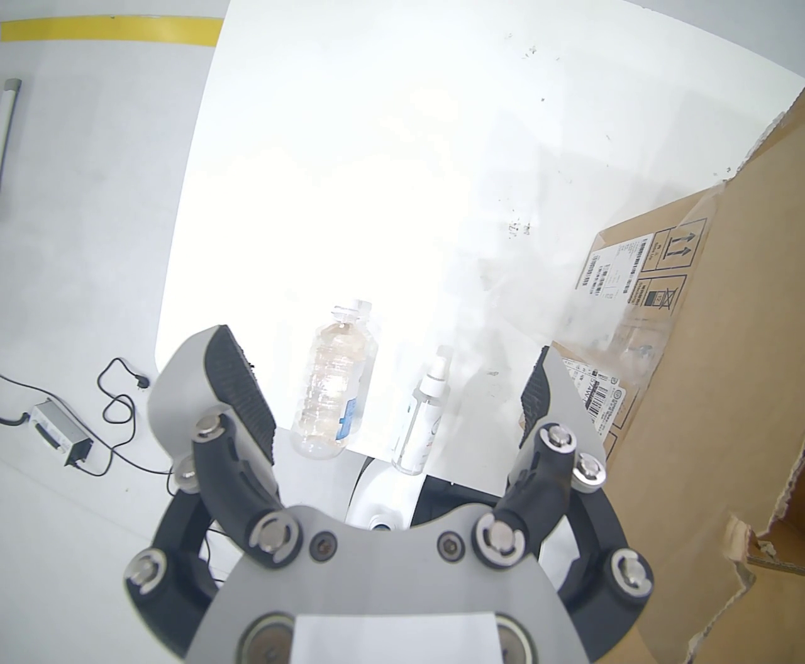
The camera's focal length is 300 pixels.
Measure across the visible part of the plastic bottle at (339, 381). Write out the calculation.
True size ≈ 6.7 cm
Edges: (307, 373), (358, 386)
Size in the image = sqrt((358 - 307)^2 + (386 - 373)^2) = 53 px
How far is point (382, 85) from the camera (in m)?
0.324
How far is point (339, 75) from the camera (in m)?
0.328
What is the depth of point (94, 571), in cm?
117.7
